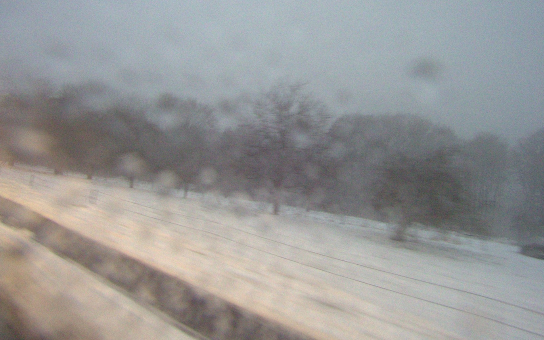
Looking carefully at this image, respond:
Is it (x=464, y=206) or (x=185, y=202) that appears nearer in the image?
(x=464, y=206)

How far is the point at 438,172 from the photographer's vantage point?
42.3 ft

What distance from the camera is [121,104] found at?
1.11 m

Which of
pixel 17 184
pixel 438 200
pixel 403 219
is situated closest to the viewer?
pixel 17 184

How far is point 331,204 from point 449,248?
6.80 meters

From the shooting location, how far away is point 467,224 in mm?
14884

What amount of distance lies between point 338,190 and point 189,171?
38.4 feet

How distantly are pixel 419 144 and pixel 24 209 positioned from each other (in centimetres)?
1691

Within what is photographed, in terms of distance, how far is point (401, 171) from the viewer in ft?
48.1

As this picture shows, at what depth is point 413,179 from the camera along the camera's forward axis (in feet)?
51.1

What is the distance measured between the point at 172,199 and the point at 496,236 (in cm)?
1850

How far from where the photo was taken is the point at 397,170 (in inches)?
548

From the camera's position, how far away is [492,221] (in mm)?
14595

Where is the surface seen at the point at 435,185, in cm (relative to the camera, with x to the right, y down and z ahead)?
(751, 70, 1303)

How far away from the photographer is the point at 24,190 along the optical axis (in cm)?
845

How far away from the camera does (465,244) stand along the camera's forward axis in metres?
19.4

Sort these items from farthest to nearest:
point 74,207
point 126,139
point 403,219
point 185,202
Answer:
point 126,139
point 185,202
point 403,219
point 74,207

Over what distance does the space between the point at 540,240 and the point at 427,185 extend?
1186 cm

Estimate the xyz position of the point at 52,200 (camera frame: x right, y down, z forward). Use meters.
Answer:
(-5.46, 0.74, 7.05)

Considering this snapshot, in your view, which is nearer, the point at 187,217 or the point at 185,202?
the point at 187,217

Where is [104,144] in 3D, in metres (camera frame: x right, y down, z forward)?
(-16.35, -2.36, 27.85)

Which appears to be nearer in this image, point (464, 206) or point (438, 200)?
point (464, 206)

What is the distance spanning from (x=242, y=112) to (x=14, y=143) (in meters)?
29.5
